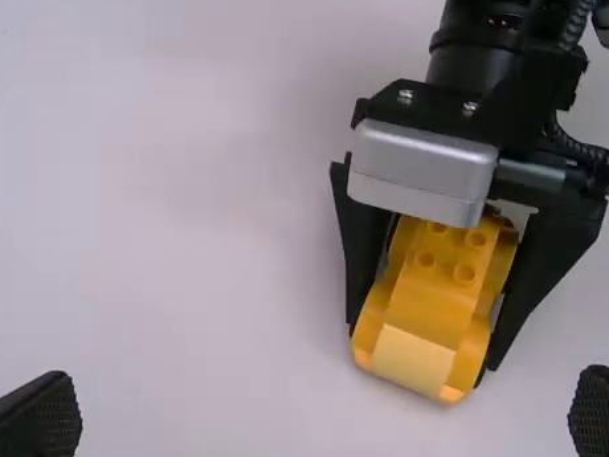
The lateral move that lines the hand up with the yellow block assembly is 4.8 centimeters to the right.
The yellow block assembly lies ahead of the gripper tips, along the gripper axis, by 10.3 centimeters.
